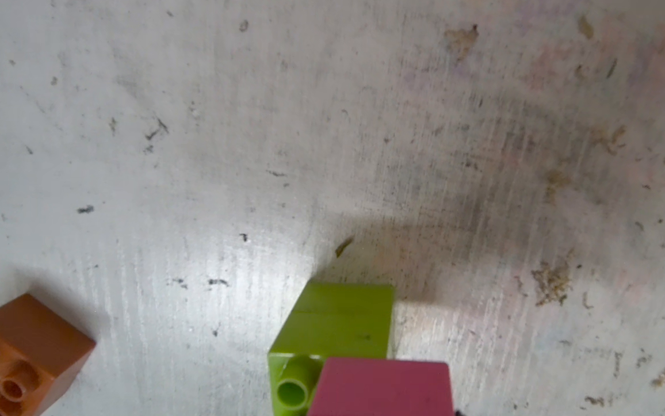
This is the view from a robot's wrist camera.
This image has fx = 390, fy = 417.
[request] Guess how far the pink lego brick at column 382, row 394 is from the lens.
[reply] 8.3 cm
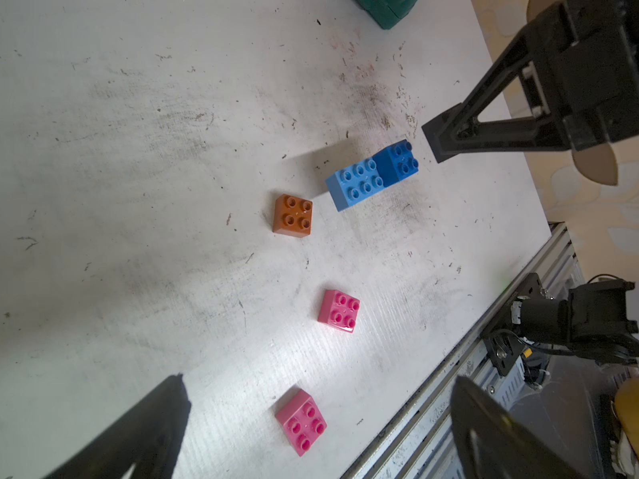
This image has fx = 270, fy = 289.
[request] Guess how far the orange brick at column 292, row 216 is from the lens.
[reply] 24.3 cm
